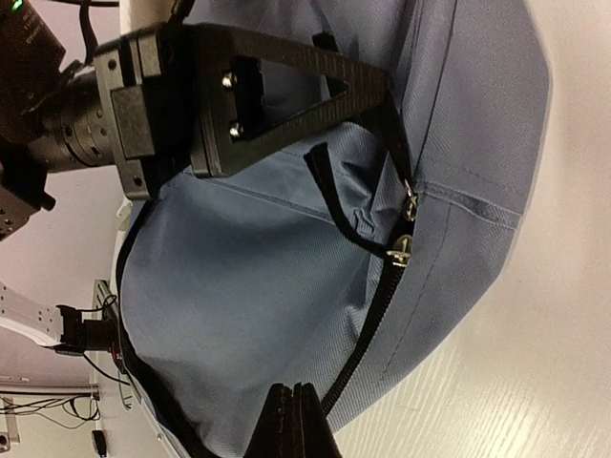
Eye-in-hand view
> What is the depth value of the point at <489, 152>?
0.124 metres
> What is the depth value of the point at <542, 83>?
0.123 metres
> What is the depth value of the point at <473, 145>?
0.125 metres
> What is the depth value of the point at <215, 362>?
0.209 metres
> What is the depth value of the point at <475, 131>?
0.125 metres
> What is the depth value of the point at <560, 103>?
0.124 metres
